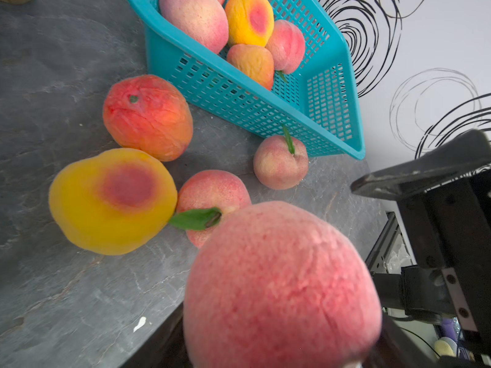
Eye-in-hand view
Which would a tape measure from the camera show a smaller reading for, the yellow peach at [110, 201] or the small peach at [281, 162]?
The yellow peach

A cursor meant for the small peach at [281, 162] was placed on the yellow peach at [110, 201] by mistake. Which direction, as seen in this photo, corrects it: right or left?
Right

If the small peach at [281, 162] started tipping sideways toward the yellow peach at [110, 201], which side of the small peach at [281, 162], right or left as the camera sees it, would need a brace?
Left

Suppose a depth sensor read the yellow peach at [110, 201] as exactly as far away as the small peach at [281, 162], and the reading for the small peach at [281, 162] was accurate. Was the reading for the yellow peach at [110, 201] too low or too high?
Too high

